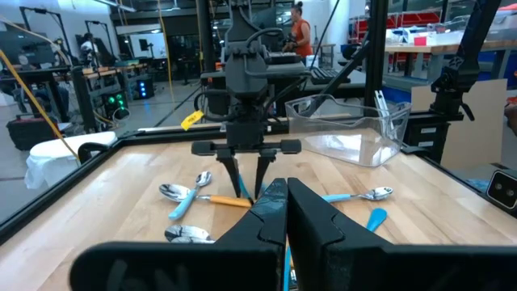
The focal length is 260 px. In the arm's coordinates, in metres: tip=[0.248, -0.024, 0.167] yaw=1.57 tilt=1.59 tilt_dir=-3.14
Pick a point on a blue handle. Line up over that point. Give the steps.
Blue handle: pixel (174, 215)
Spot straight below the gripper: below the picture
Offset right in the picture ≈ -0.155 m
Offset up in the picture ≈ 0.246 m
Picture right, in the arm's axes = (cos(yaw), sin(yaw)) = (cos(1.57), sin(1.57)) = (0.001, 1.000)
Picture up, in the arm's axes = (-sin(yaw), cos(yaw)) = (-1.000, 0.001)
Move = offset right · picture right + offset up · picture up = -0.155 · (0.001, 1.000) + 0.246 · (-1.000, 0.001) = (-0.246, -0.155) m
Target = tip + move = (0.248, -0.024) + (-0.246, -0.155) = (0.002, -0.179) m
Distance to move = √((-0.246)² + (-0.155)²) = 0.291 m
Lined up before the move (within 0.02 m)? 0.291 ≥ 0.02, so no
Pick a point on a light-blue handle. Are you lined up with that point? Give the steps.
Light-blue handle: pixel (338, 197)
Spot straight below the gripper: below the picture
Offset right in the picture ≈ 0.102 m
Offset up in the picture ≈ 0.280 m
Picture right, in the arm's axes = (cos(yaw), sin(yaw)) = (cos(1.57), sin(1.57)) = (0.001, 1.000)
Picture up, in the arm's axes = (-sin(yaw), cos(yaw)) = (-1.000, 0.001)
Move = offset right · picture right + offset up · picture up = 0.102 · (0.001, 1.000) + 0.280 · (-1.000, 0.001) = (-0.280, 0.102) m
Target = tip + move = (0.248, -0.024) + (-0.280, 0.102) = (-0.032, 0.078) m
Distance to move = √((-0.280)² + 0.102²) = 0.298 m
Lined up (within 0.02 m)? 0.298 ≥ 0.02, so no
